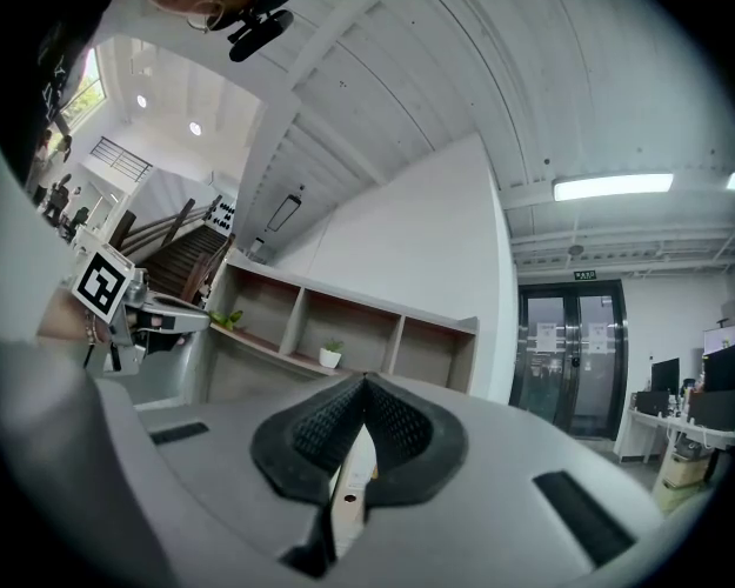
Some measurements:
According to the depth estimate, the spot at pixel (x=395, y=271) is 1.07 m from the camera.
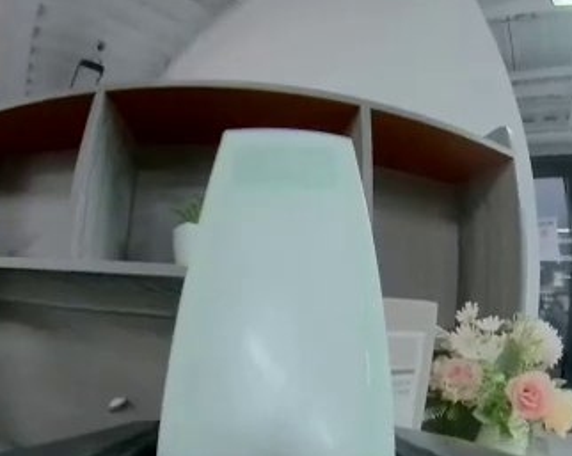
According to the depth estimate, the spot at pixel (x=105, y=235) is 0.30 m from the camera.
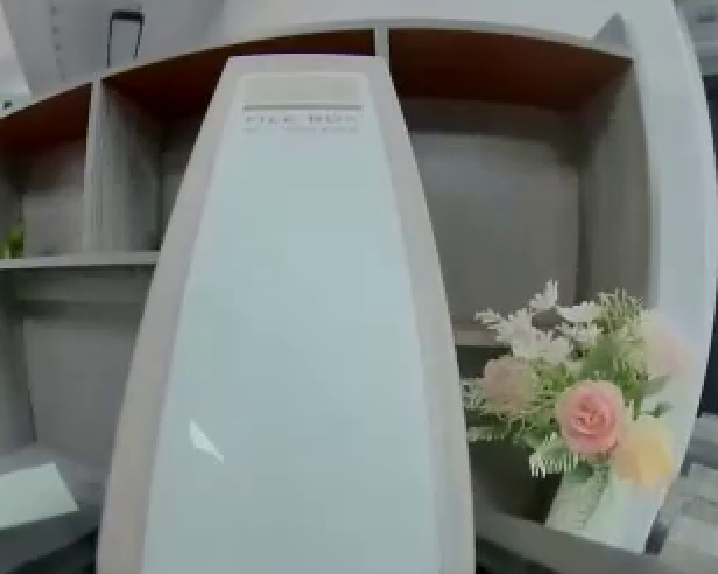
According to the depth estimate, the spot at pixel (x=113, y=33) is 1.55 m from the camera.
